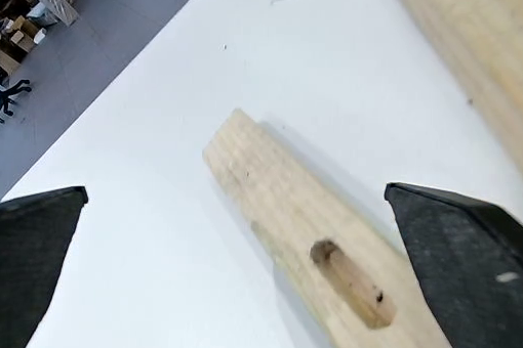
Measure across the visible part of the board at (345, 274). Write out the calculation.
True size ≈ 3.5 cm
Endpoints: (305, 303), (388, 245)
Apparent size = sqrt((388 - 305)^2 + (303 - 245)^2) = 101 px
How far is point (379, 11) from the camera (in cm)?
18.7
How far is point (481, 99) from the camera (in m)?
0.12
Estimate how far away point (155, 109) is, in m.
0.29
